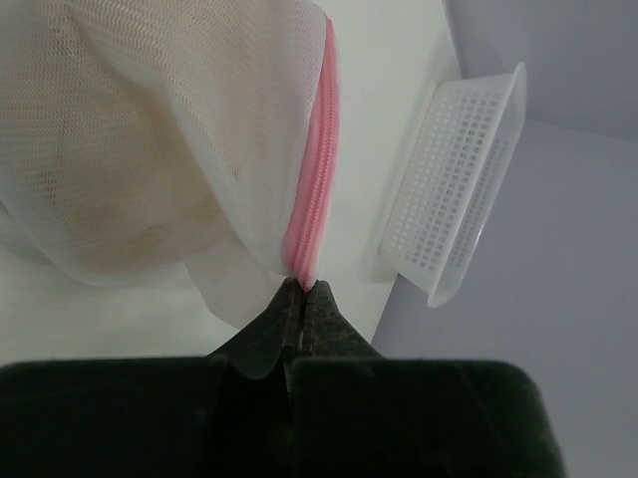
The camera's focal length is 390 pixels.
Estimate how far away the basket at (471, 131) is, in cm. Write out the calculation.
Real size: about 29.1 cm
Opposite edges: (414, 283), (491, 77)
Size in pixels = sqrt((491 - 414)^2 + (283 - 77)^2) = 220 px
Depth = focal length * real size / size in pixels = 390 * 29.1 / 220 = 51.6 cm
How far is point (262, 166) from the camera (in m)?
0.16
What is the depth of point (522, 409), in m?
0.03
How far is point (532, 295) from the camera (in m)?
0.68
